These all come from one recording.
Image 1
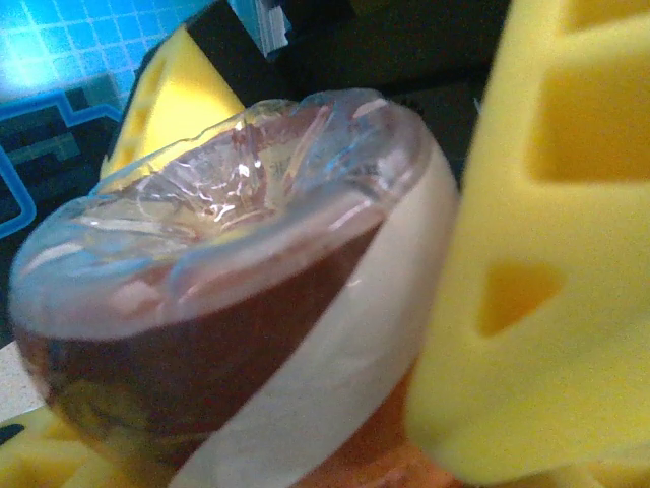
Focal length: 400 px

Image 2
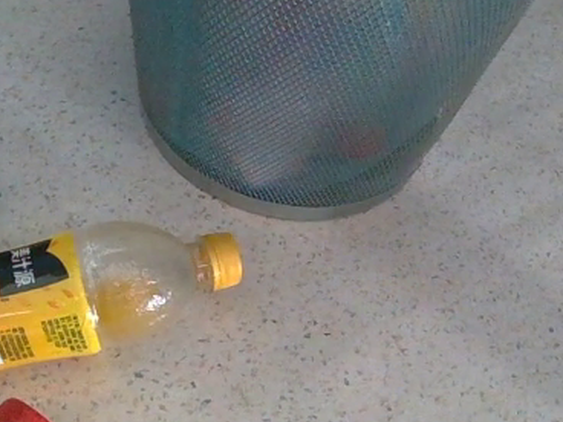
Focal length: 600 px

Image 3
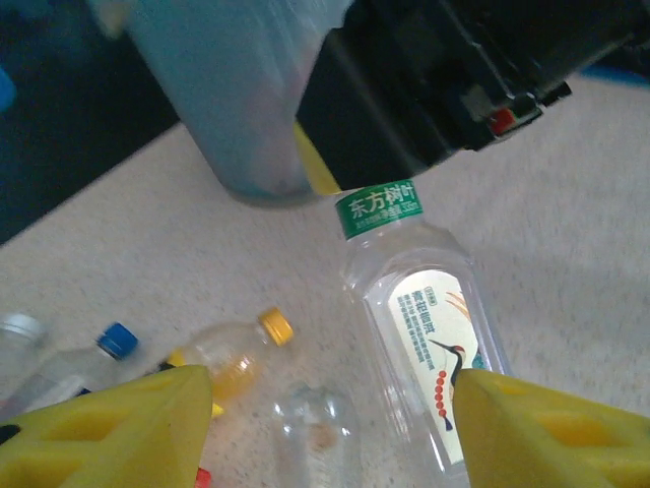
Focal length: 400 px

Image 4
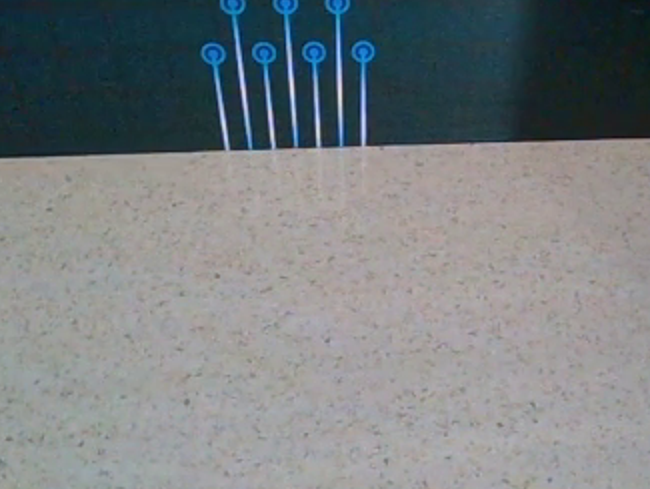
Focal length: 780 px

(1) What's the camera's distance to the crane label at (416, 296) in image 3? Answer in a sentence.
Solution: The photo places the crane label at (416, 296) in image 3 at a depth of 6.5 in.
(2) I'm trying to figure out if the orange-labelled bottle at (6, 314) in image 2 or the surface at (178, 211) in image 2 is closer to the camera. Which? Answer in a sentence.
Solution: Between the orange-labelled bottle at (6, 314) in image 2 and the surface at (178, 211) in image 2, the one more in the foreground is the orange-labelled bottle at (6, 314) in image 2.
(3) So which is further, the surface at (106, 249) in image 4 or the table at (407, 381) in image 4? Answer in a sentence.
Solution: Comparing the surface at (106, 249) in image 4 with the table at (407, 381) in image 4, the object at greater depth is the surface at (106, 249) in image 4.
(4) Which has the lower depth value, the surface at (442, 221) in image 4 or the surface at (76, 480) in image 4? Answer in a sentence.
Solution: Of the surface at (442, 221) in image 4 and the surface at (76, 480) in image 4, the lower depth value goes to the surface at (76, 480) in image 4.
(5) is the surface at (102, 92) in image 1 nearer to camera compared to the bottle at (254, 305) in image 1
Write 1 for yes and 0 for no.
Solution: 0
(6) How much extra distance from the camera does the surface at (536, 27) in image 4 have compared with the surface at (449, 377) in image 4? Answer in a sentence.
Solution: The surface at (536, 27) in image 4 is more remote from the camera than the surface at (449, 377) in image 4 by 4.1 in.
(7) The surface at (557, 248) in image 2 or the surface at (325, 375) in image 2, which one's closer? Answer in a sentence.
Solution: Between the surface at (325, 375) in image 2 and the surface at (557, 248) in image 2, the one closer to the camera is the surface at (325, 375) in image 2.
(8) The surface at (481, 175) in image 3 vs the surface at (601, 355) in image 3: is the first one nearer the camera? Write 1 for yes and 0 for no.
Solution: 0
